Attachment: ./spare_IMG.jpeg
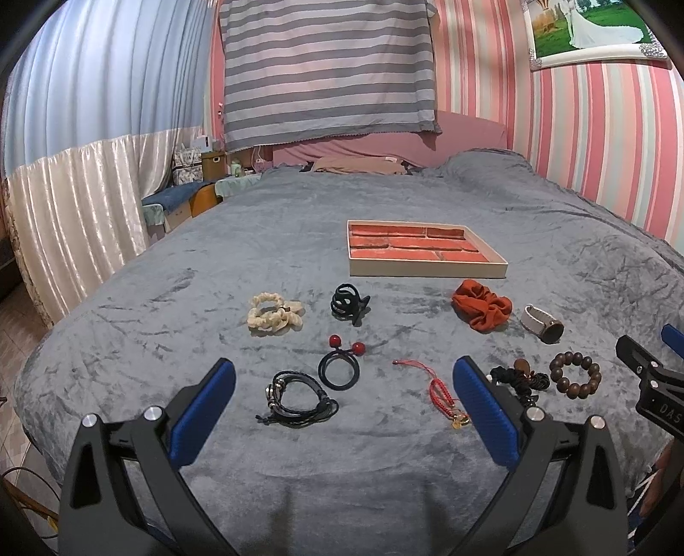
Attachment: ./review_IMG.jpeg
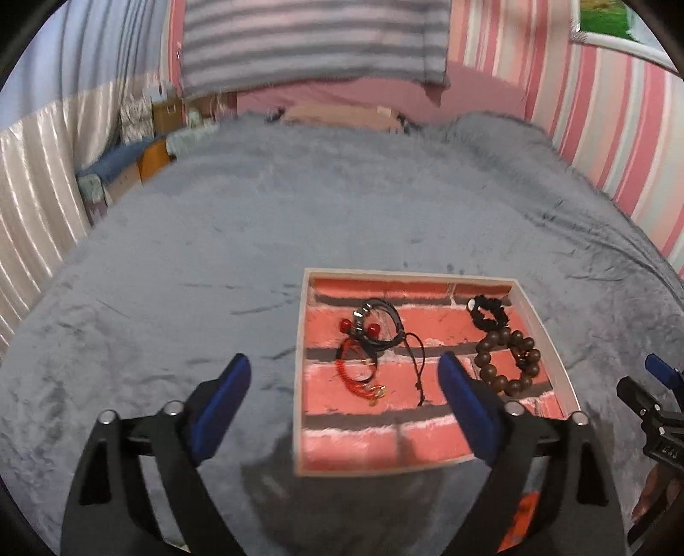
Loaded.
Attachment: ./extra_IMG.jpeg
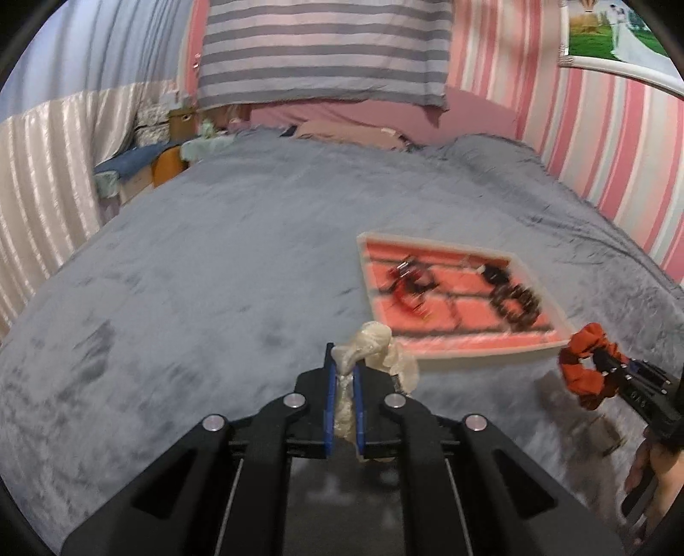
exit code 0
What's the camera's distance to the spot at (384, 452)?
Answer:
0.2 ft
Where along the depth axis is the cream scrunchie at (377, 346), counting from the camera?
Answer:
0.4 ft
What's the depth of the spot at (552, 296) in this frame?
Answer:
1.4 ft
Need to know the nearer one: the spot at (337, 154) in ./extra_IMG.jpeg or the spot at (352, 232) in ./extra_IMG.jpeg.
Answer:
the spot at (352, 232) in ./extra_IMG.jpeg
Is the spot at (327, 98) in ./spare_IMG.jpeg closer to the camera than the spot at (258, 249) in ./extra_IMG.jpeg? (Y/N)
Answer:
N
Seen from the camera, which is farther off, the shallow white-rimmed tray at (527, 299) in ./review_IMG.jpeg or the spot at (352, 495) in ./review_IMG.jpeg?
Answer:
the shallow white-rimmed tray at (527, 299) in ./review_IMG.jpeg
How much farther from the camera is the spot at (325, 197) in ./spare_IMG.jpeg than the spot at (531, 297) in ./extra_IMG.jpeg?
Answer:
2.3 ft
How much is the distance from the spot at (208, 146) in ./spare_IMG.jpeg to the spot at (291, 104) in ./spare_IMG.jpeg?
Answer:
2.8 ft
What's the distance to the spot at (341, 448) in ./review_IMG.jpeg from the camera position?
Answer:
0.7 ft
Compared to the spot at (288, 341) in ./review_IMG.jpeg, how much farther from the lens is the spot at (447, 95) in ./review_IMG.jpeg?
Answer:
3.3 ft
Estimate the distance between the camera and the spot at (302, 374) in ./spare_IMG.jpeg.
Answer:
0.9 ft
